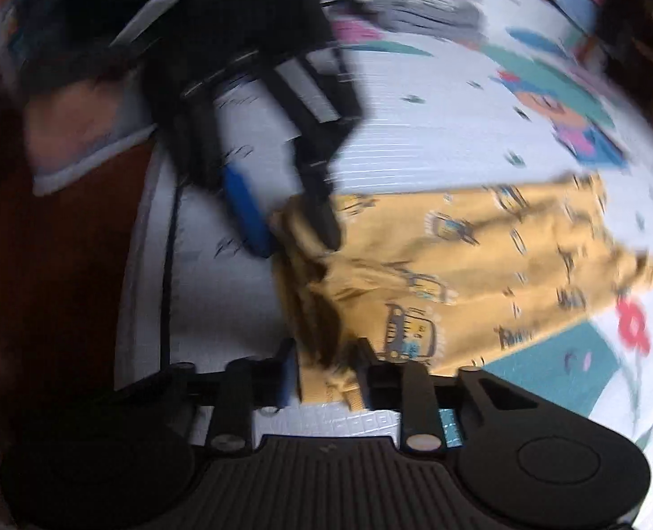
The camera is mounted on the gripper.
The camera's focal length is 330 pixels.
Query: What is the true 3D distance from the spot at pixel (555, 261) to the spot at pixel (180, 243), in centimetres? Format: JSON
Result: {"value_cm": 26.2}
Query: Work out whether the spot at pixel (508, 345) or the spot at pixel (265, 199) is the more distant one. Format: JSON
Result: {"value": "spot at pixel (265, 199)"}
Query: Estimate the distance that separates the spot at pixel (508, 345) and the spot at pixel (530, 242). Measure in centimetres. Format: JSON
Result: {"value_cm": 8.6}
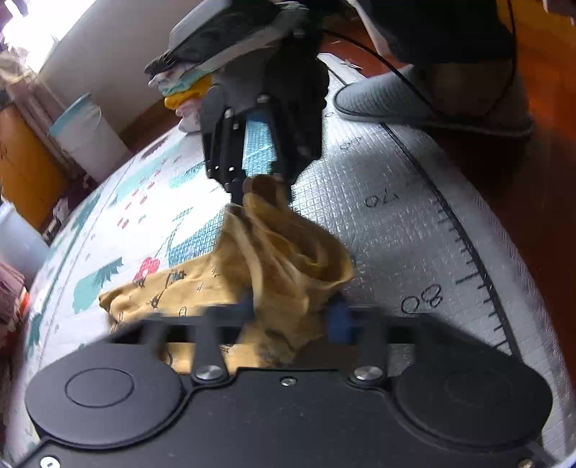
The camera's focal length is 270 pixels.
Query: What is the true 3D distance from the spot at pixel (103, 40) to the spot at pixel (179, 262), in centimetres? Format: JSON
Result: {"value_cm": 162.3}
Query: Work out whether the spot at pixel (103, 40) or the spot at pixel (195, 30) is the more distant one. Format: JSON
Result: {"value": "spot at pixel (103, 40)"}
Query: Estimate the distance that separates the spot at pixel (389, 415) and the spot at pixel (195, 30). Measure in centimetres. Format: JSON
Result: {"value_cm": 20.9}
